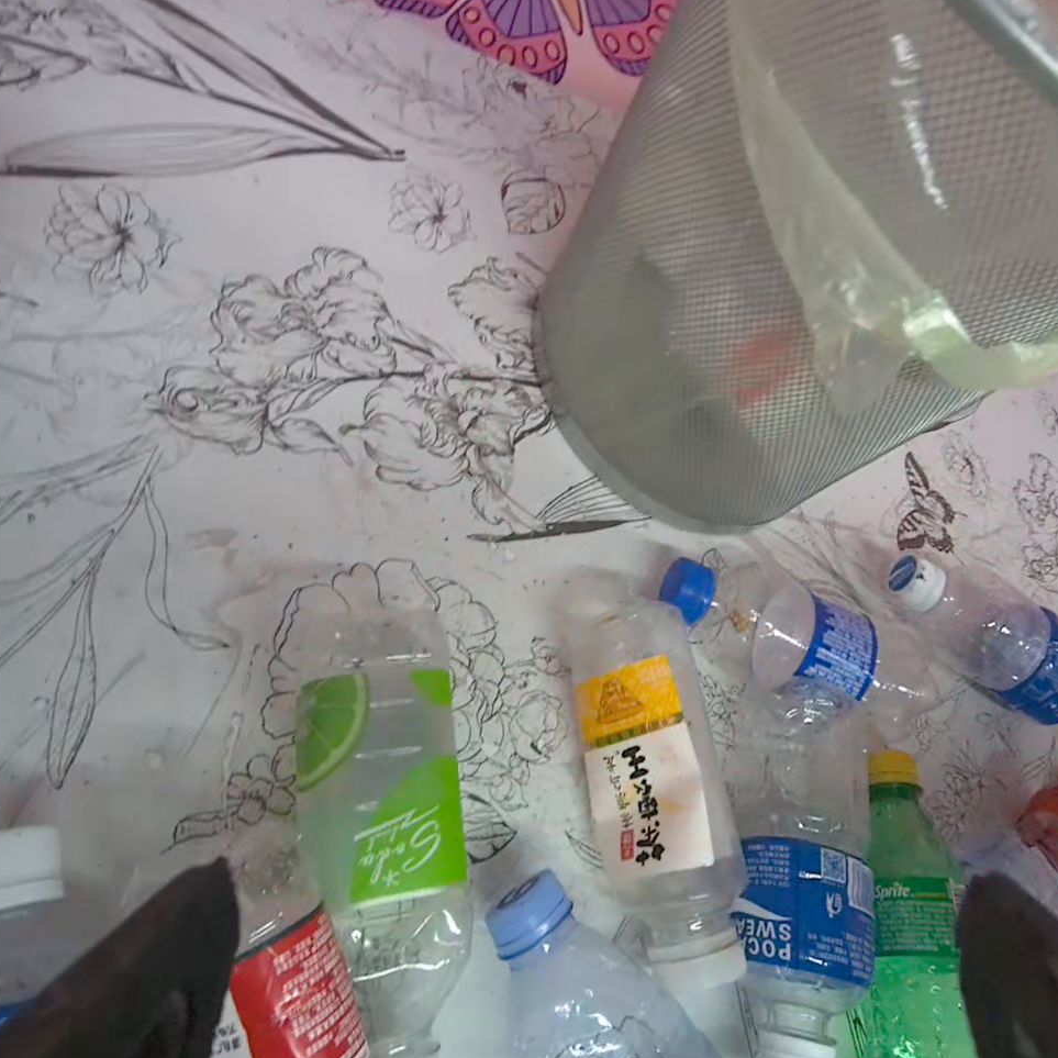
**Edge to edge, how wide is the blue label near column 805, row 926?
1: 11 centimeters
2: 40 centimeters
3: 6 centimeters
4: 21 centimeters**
3: 6 centimeters

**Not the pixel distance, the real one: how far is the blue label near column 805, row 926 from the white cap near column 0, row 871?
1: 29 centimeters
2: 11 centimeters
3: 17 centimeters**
1: 29 centimeters

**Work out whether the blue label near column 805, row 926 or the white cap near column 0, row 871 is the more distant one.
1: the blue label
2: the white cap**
1: the blue label

